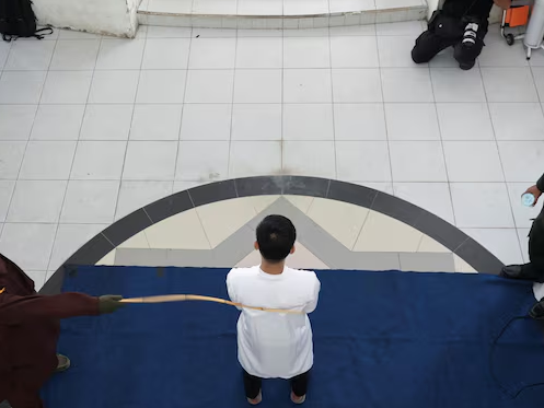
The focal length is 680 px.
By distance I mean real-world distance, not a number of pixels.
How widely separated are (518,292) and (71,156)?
370cm

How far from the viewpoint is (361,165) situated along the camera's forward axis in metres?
5.60

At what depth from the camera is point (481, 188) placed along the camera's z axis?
5423 mm

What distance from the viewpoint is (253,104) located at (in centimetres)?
609

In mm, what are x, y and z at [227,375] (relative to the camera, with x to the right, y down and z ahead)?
(-291, 1104, 4386)

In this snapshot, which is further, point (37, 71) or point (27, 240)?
point (37, 71)

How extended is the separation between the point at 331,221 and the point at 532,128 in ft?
6.65

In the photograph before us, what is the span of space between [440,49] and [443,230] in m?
2.02

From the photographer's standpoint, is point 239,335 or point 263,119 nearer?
point 239,335

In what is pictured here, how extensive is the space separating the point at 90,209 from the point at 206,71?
1.86 meters

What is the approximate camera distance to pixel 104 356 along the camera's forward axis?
4505mm

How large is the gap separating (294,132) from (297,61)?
0.98 m

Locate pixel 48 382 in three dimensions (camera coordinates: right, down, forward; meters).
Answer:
(-1.45, 1.16, 4.40)

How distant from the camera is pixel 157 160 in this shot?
18.6 feet

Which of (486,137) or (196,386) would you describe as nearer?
(196,386)

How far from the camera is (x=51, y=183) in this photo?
5.55m

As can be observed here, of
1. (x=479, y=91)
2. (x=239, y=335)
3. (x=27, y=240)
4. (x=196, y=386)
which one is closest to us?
(x=239, y=335)

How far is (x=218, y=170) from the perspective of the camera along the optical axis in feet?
18.3

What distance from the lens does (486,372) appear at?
4413 millimetres

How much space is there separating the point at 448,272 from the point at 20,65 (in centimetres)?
445

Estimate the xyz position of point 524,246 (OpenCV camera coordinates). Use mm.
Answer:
(1867, 314, 5083)

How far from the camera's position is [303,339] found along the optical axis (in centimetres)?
352

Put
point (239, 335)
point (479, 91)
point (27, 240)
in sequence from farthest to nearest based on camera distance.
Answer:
1. point (479, 91)
2. point (27, 240)
3. point (239, 335)
